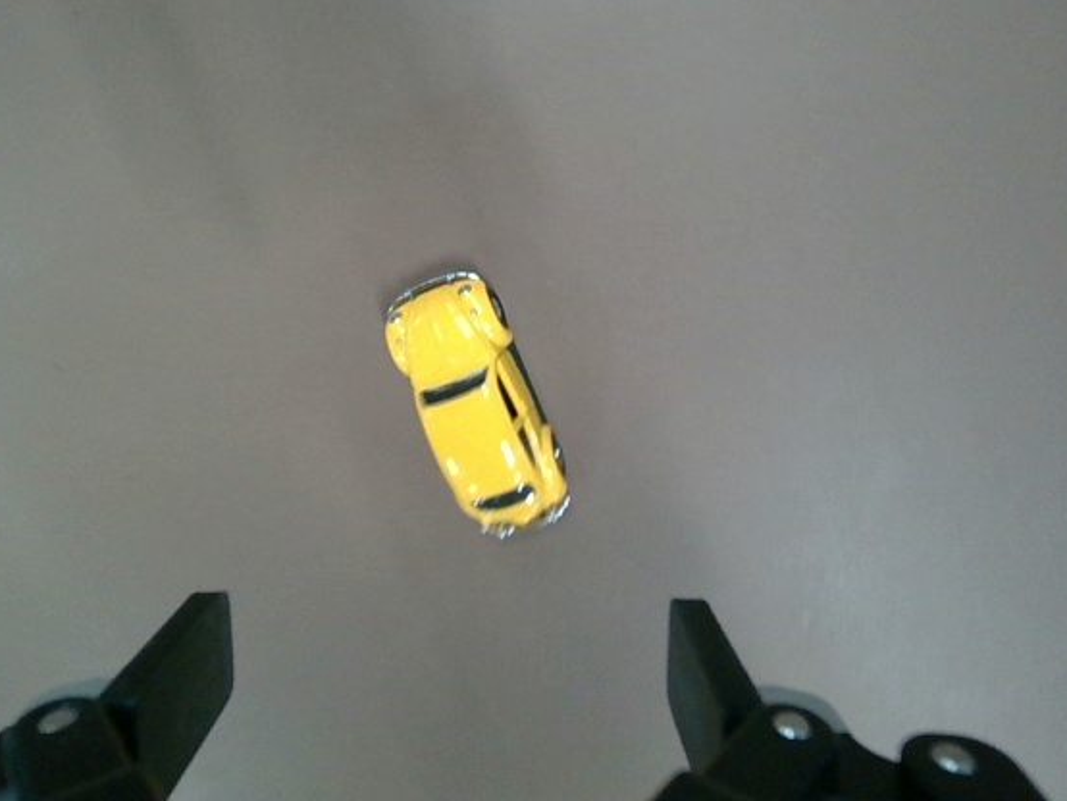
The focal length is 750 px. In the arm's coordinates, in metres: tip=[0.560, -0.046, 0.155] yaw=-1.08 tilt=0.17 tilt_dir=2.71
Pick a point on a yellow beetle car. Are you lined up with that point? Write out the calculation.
Yellow beetle car: at (494, 443)
Going straight down, the gripper lands at: (519, 422)
Offset right in the picture ≈ -0.010 m
Offset up in the picture ≈ -0.007 m
Picture right, in the arm's axes = (cos(yaw), sin(yaw)) = (cos(-1.08), sin(-1.08)) = (0.471, -0.882)
Picture up, in the arm's axes = (-sin(yaw), cos(yaw)) = (0.882, 0.471)
Move = offset right * picture right + offset up * picture up = -0.010 * (0.471, -0.882) + (-0.007) * (0.882, 0.471) = (-0.011, 0.006) m
Target = tip + move = (0.560, -0.046) + (-0.011, 0.006) = (0.549, -0.040) m
Length of the move = sqrt((-0.011)^2 + 0.006^2) = 0.013 m
Lined up (within 0.02 m)? 0.013 < 0.02, so yes
